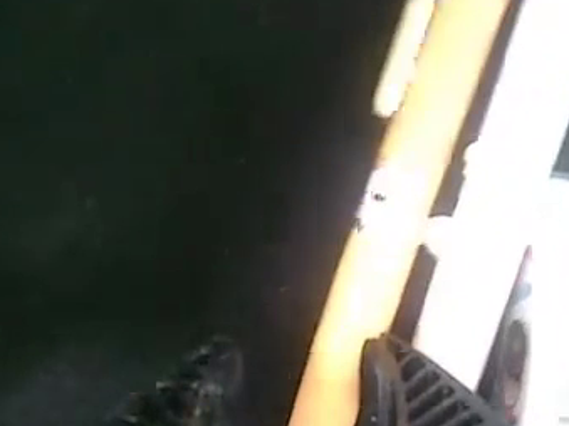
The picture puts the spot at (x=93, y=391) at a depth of 144 millimeters.
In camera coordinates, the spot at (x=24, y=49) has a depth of 131 millimeters.
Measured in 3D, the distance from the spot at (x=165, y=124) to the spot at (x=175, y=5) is 20 millimeters.
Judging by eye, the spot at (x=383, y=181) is 132 millimeters from the camera.
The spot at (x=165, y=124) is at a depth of 134 millimeters.
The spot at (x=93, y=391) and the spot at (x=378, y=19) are 85 millimeters apart.
